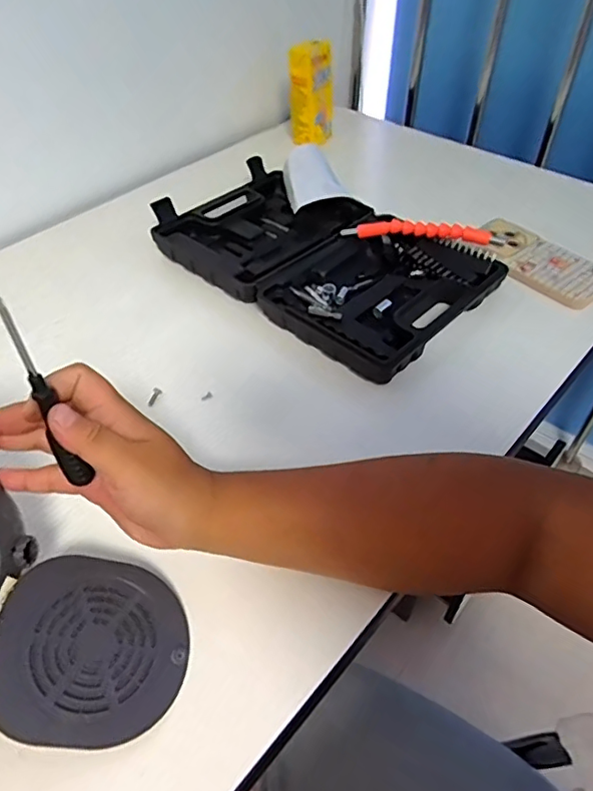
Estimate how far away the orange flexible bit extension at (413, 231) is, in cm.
59.3
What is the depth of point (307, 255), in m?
0.59
